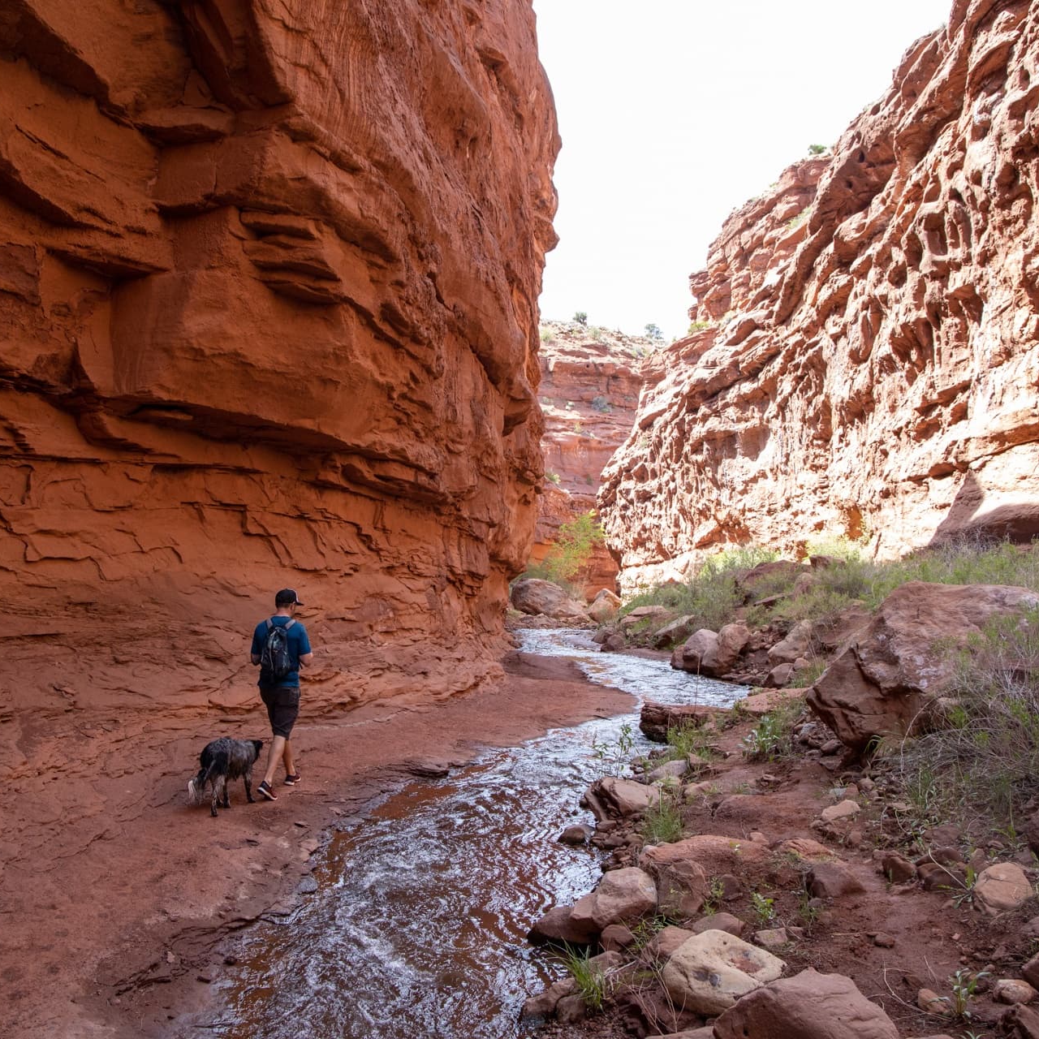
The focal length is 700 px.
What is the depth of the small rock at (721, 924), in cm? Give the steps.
Edges: (692, 923), (744, 928)
True span ~ 24.5 cm
Apparent span = sqrt((744 - 692)**2 + (928 - 923)**2) = 52 px
Distance from the camera = focal length * true span / apparent span = 700 * 24.5 / 52 = 329.8 cm
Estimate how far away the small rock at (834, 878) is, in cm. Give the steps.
Edges: (805, 886), (859, 877)
True span ~ 26.8 cm
Apparent span = sqrt((859 - 805)**2 + (886 - 877)**2) = 55 px
Distance from the camera = focal length * true span / apparent span = 700 * 26.8 / 55 = 341.1 cm
